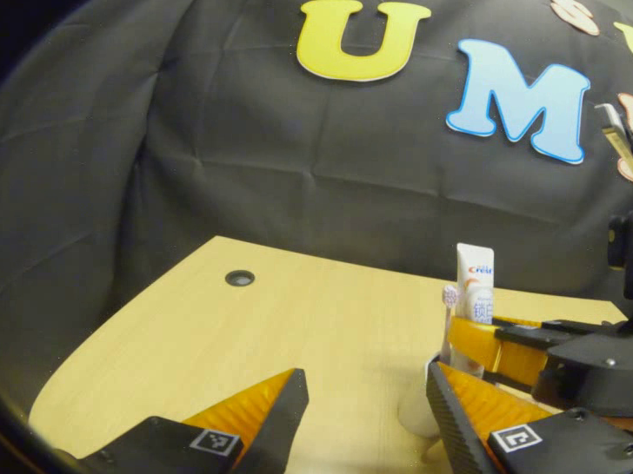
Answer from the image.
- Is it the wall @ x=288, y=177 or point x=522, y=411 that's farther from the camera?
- The wall @ x=288, y=177.
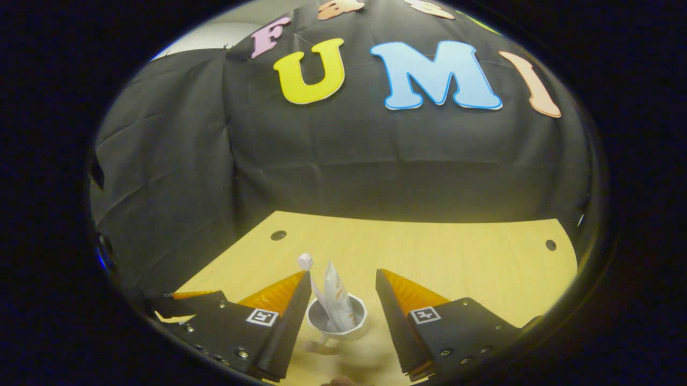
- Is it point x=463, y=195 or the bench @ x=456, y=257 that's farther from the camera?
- Point x=463, y=195.
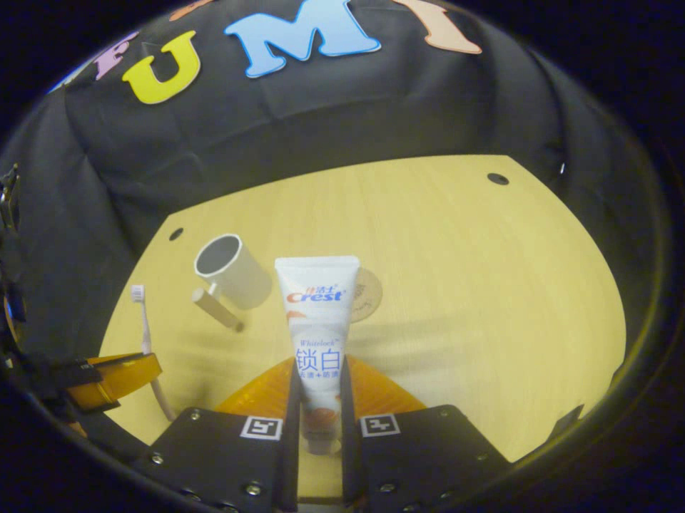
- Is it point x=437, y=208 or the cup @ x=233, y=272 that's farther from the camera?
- Point x=437, y=208.
